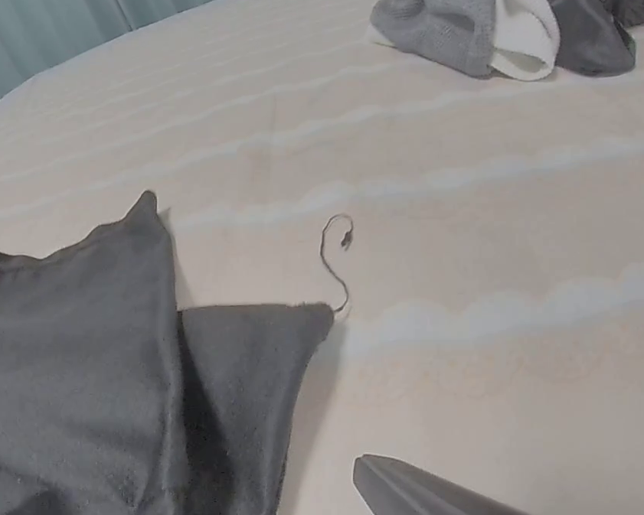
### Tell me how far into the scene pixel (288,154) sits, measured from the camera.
~22.9 centimeters

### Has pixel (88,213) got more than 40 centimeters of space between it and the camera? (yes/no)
no

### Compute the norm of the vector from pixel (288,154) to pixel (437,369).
~14.9 centimeters

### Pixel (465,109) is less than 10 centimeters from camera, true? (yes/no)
no

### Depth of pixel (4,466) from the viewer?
~8.8 centimeters

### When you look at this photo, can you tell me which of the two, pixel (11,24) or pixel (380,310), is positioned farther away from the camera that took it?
pixel (11,24)

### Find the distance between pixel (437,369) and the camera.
~12.4 centimeters

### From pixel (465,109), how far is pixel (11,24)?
~199.5 centimeters

